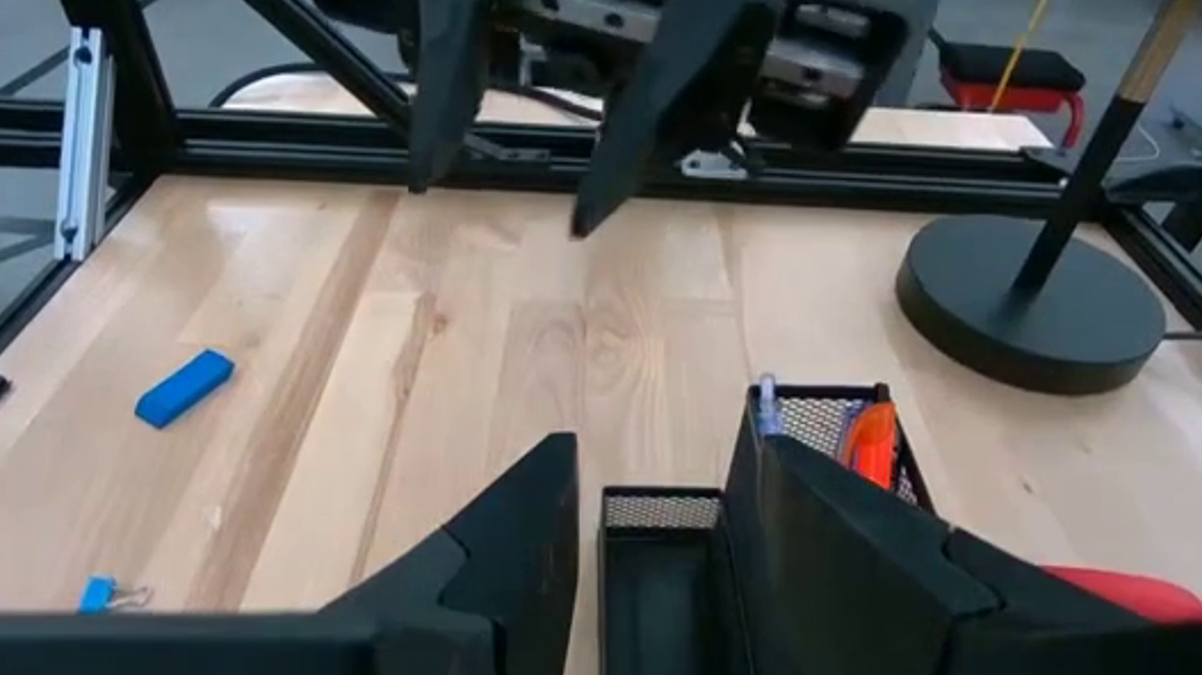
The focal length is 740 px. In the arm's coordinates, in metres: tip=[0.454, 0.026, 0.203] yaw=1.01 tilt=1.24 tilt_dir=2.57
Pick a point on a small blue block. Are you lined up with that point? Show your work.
Small blue block: pixel (185, 386)
Where the gripper would land if lowered straight down: below the picture
Offset right in the picture ~ -0.218 m
Offset up in the picture ~ 0.208 m
Picture right, in the arm's axes = (cos(yaw), sin(yaw)) = (cos(1.01), sin(1.01)) = (0.532, 0.847)
Picture up, in the arm's axes = (-sin(yaw), cos(yaw)) = (-0.847, 0.532)
Move = offset right * picture right + offset up * picture up = -0.218 * (0.532, 0.847) + 0.208 * (-0.847, 0.532) = (-0.292, -0.074) m
Target = tip + move = (0.454, 0.026) + (-0.292, -0.074) = (0.162, -0.048) m
Distance to move = sqrt((-0.292)**2 + (-0.074)**2) = 0.301 m
Lined up (within 0.02 m)? 0.301 >= 0.02, so no
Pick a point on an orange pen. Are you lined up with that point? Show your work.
Orange pen: pixel (867, 434)
Where the gripper would land if lowered straight down: below the picture
Offset right in the picture ~ 0.084 m
Offset up in the picture ~ 0.097 m
Picture right, in the arm's axes = (cos(yaw), sin(yaw)) = (cos(1.01), sin(1.01)) = (0.532, 0.847)
Picture up, in the arm's axes = (-sin(yaw), cos(yaw)) = (-0.847, 0.532)
Move = offset right * picture right + offset up * picture up = 0.084 * (0.532, 0.847) + 0.097 * (-0.847, 0.532) = (-0.037, 0.123) m
Target = tip + move = (0.454, 0.026) + (-0.037, 0.123) = (0.417, 0.149) m
Distance to move = sqrt((-0.037)**2 + 0.123**2) = 0.128 m
Lined up (within 0.02 m)? 0.128 >= 0.02, so no
